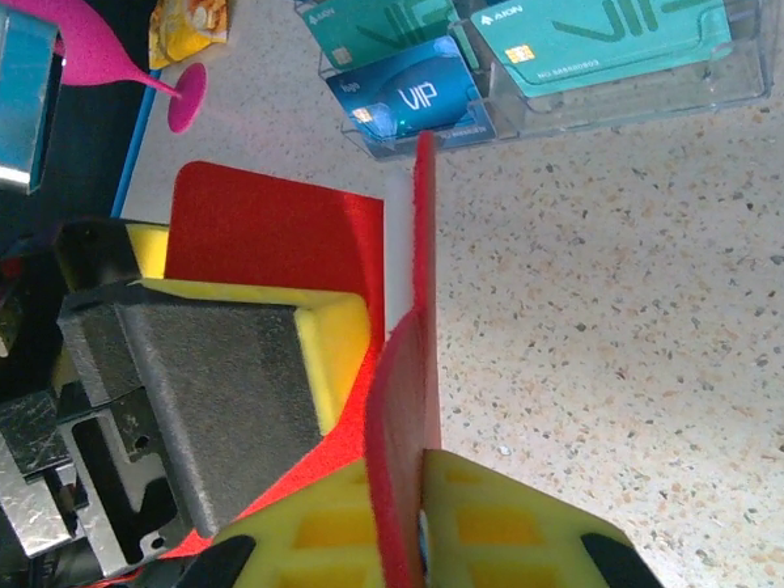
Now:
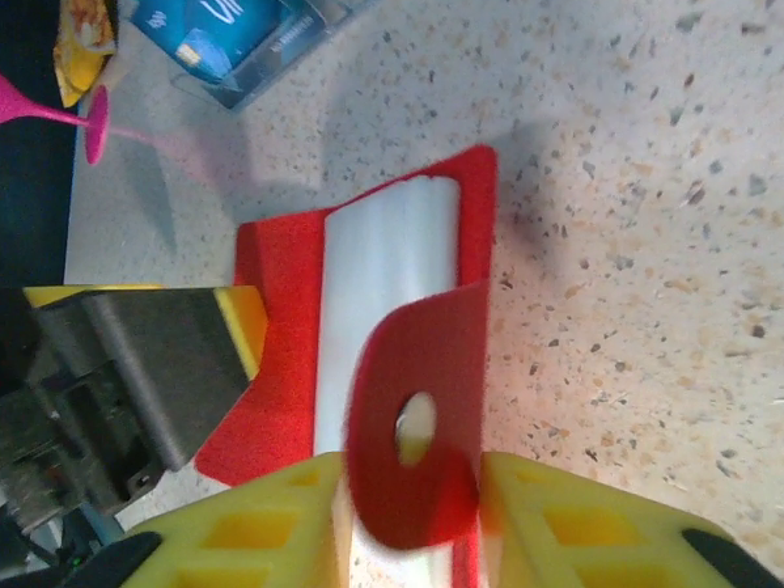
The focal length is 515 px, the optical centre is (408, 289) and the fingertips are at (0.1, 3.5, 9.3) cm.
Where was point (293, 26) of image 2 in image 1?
[468, 129]
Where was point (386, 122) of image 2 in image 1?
[538, 231]
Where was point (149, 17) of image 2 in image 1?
[345, 83]
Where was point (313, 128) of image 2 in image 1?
[464, 207]
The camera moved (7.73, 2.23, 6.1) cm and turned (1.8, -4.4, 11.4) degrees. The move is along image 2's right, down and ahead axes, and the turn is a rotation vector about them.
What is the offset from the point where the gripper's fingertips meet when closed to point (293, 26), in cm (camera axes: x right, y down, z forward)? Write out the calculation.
Same point in image 1: (468, 129)
Lens distortion: small
Without the rotation = (468, 129) rotated by (-1.8, 4.4, -11.4) degrees = (476, 132)
Disparity in x = 476 - 293 = 183 px
Pixels from centre = 476 - 408 = 68 px
Depth = (focal length * move right - pixels from centre * move ahead) / disparity = (515 * 7.73 - 68 * 6.1) / 183 = (3980.95 - 414.8) / 183 = 3566.15 / 183 = 19.5 cm
Right of the camera = (x - centre x) * depth / focal length = (293 - 408) * 19.5 / 515 = -4.4 cm
Down from the camera = (y - centre y) * depth / focal length = (26 - 289) * 19.5 / 515 = -10.0 cm
Offset = (right, down, depth) - fingertips = (-4.4, -10.0, 19.5) - (0.1, 3.5, 9.3) = (-4.5, -13.5, 10.2) cm
Is that point where the fingertips would close? no
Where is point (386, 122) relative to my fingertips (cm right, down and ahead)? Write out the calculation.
Same point in image 1: (538, 231)
Lens distortion: small
Without the rotation = (538, 231) rotated by (-1.8, 4.4, -11.4) degrees = (567, 217)
Disparity in x = 567 - 386 = 181 px
Pixels from centre = 567 - 408 = 159 px
Depth = (focal length * move right - pixels from centre * move ahead) / disparity = (515 * 7.73 - 159 * 6.1) / 181 = (3980.95 - 969.9) / 181 = 3011.05 / 181 = 16.6 cm
Right of the camera = (x - centre x) * depth / focal length = (386 - 408) * 16.6 / 515 = -0.7 cm
Down from the camera = (y - centre y) * depth / focal length = (122 - 289) * 16.6 / 515 = -5.4 cm
Offset = (right, down, depth) - fingertips = (-0.7, -5.4, 16.6) - (0.1, 3.5, 9.3) = (-0.8, -8.9, 7.3) cm
Is that point where the fingertips would close? no
